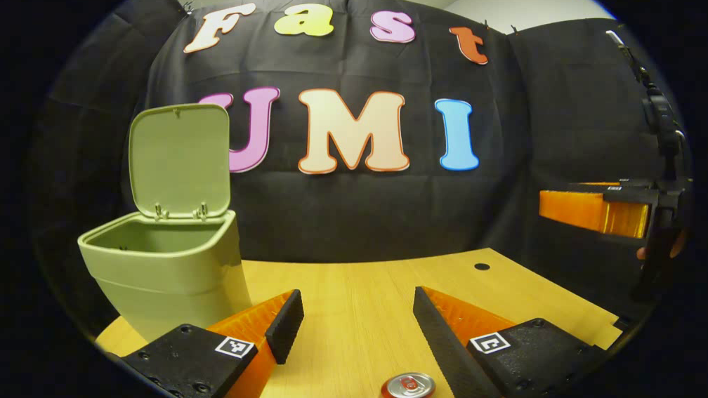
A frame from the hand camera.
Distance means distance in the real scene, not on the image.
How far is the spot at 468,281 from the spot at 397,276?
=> 203 mm
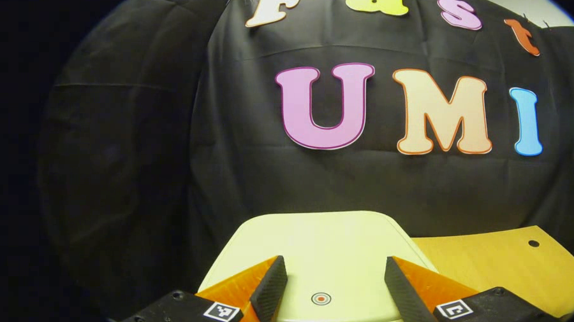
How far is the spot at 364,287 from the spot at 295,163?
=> 563 mm
